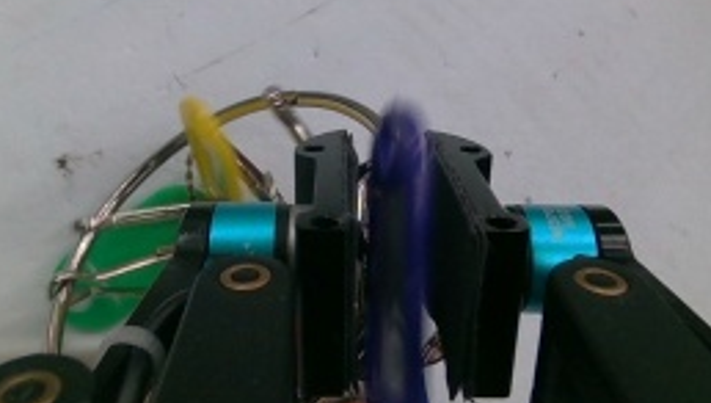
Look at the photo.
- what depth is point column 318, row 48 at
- 19.8 centimetres
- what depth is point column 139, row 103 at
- 17.3 centimetres
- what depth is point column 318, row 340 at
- 8.3 centimetres
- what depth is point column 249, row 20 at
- 19.4 centimetres
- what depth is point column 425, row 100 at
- 20.4 centimetres
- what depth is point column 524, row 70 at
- 22.3 centimetres
